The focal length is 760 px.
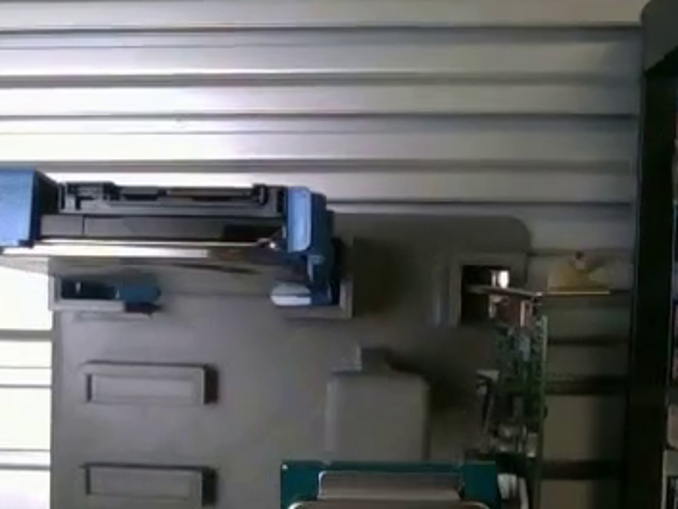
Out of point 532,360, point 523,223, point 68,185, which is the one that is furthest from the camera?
point 523,223

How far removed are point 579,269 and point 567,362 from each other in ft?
0.139

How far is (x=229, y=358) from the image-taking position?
342 mm

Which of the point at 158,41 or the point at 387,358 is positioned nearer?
the point at 387,358

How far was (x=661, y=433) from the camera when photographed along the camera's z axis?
0.321 metres

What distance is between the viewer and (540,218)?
0.351 metres

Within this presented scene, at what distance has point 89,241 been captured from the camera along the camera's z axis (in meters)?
0.199

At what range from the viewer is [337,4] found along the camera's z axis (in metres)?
0.361

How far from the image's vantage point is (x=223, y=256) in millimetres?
206

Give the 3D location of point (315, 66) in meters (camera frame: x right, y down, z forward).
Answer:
(-0.011, -0.086, 0.360)

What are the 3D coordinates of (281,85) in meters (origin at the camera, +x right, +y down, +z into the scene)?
(-0.027, -0.077, 0.360)

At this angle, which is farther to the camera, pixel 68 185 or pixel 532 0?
pixel 532 0

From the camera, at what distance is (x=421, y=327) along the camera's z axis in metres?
0.340

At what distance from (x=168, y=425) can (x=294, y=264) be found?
156mm

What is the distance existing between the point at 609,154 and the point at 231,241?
0.219 meters

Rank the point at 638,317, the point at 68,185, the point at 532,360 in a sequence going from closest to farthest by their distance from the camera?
the point at 68,185 < the point at 532,360 < the point at 638,317

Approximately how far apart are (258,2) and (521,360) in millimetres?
205

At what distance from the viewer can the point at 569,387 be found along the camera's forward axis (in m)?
0.342

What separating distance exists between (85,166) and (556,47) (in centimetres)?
22.4

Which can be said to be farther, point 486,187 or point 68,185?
point 486,187

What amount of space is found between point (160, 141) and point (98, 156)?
0.030 metres

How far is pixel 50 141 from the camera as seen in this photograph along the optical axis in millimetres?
362

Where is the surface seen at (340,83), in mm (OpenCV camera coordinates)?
(1, -78, 359)
